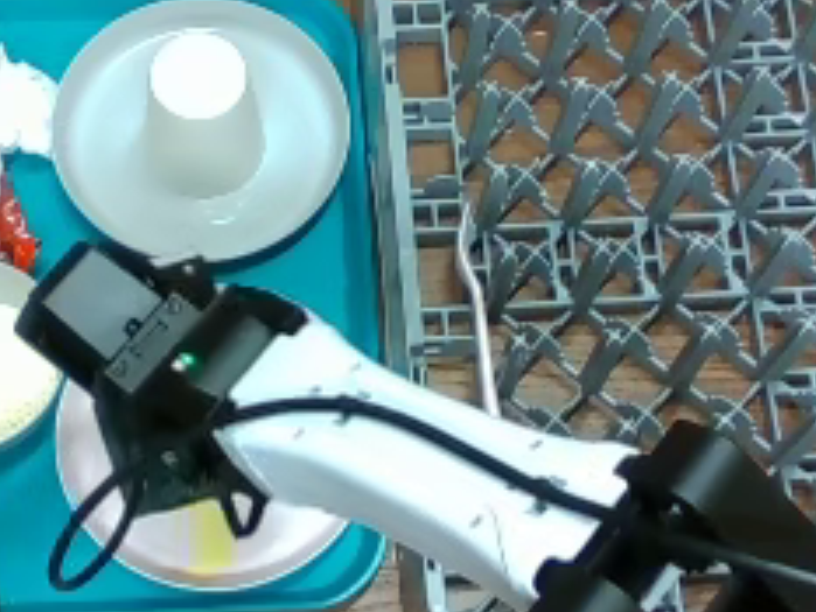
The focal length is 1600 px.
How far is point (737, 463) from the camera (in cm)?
49.9
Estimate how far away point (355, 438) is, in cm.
58.0
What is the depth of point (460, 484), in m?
0.54
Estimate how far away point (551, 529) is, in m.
0.51
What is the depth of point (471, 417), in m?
0.56
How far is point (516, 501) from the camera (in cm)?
52.7
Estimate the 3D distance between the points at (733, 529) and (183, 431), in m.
0.24
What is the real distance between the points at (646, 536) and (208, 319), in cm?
21.8
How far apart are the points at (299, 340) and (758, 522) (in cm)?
19.9
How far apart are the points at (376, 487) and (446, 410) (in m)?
0.04
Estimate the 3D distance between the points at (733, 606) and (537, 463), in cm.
8.1
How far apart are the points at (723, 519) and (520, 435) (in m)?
0.08
